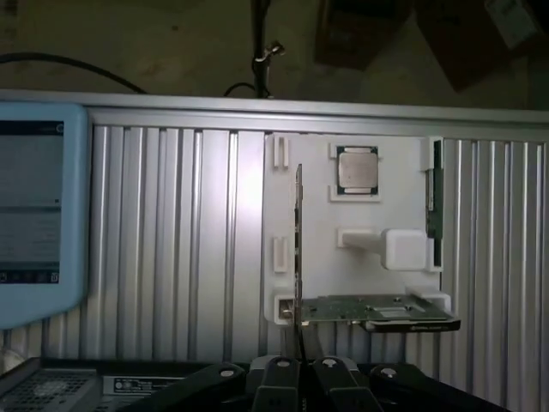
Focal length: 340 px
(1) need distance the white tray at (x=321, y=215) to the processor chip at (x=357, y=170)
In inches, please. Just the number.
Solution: 2.4
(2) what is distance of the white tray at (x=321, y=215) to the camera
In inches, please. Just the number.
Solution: 14.6
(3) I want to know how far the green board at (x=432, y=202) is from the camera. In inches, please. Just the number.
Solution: 14.3
